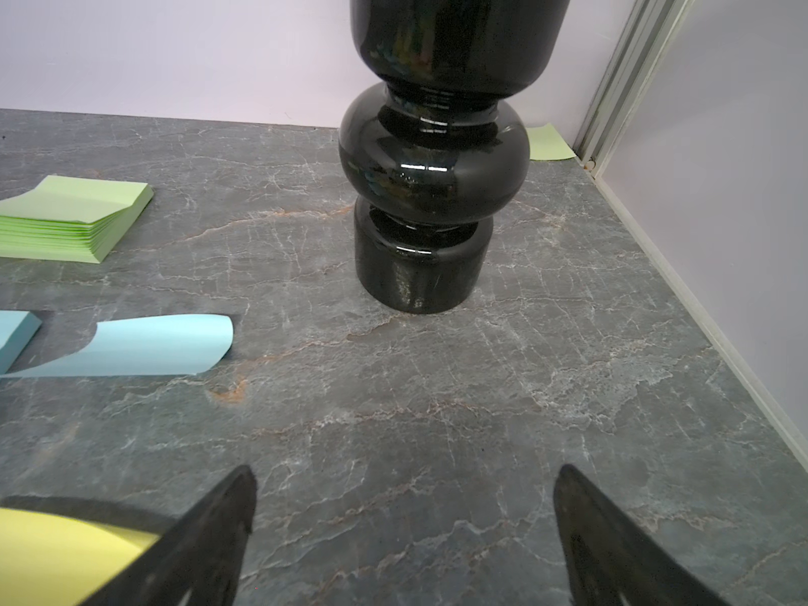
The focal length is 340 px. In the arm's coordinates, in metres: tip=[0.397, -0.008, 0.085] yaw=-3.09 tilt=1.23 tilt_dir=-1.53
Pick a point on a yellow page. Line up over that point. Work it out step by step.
Yellow page: pixel (29, 551)
Spot straight below the gripper: (393, 543)
Offset right in the picture: about -0.144 m
Offset up in the picture: about -0.007 m
Picture right, in the arm's axes = (cos(yaw), sin(yaw)) = (cos(-3.09), sin(-3.09)) = (-0.999, -0.052)
Picture up, in the arm's axes = (-sin(yaw), cos(yaw)) = (0.052, -0.999)
Move = offset right * picture right + offset up * picture up = -0.144 * (-0.999, -0.052) + (-0.007) * (0.052, -0.999) = (0.143, 0.014) m
Target = tip + move = (0.397, -0.008) + (0.143, 0.014) = (0.540, 0.006) m
Length of the move = sqrt(0.143^2 + 0.014^2) = 0.144 m
Lined up to begin with (within 0.02 m)? 0.144 >= 0.02, so no
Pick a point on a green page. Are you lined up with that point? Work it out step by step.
Green page: pixel (549, 143)
Spot straight below the gripper: (393, 543)
Offset right in the picture: about 0.170 m
Offset up in the picture: about 0.367 m
Picture right, in the arm's axes = (cos(yaw), sin(yaw)) = (cos(-3.09), sin(-3.09)) = (-0.999, -0.052)
Picture up, in the arm's axes = (-sin(yaw), cos(yaw)) = (0.052, -0.999)
Move = offset right * picture right + offset up * picture up = 0.170 * (-0.999, -0.052) + 0.367 * (0.052, -0.999) = (-0.151, -0.375) m
Target = tip + move = (0.397, -0.008) + (-0.151, -0.375) = (0.246, -0.383) m
Length of the move = sqrt((-0.151)^2 + (-0.375)^2) = 0.404 m
Lined up (within 0.02 m)? 0.404 >= 0.02, so no
